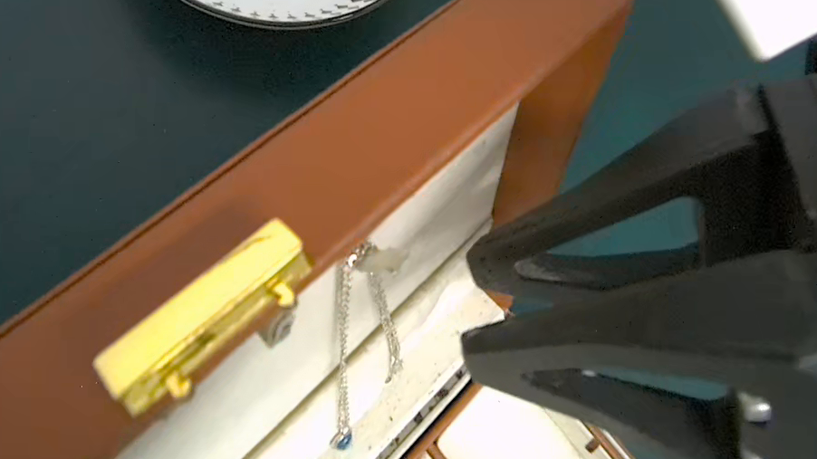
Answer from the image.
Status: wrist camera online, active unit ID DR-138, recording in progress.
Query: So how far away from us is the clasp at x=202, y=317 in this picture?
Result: 90 millimeters
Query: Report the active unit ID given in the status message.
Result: The active unit ID is DR-138.
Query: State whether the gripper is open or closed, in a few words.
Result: Slightly open
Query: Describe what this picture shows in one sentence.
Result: A black gripper reaches toward an open brown box with a pale lining, a gold clasp and a silver chain necklace hanging inside, on a dark surface.
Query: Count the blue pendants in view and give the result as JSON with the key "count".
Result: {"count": 1}
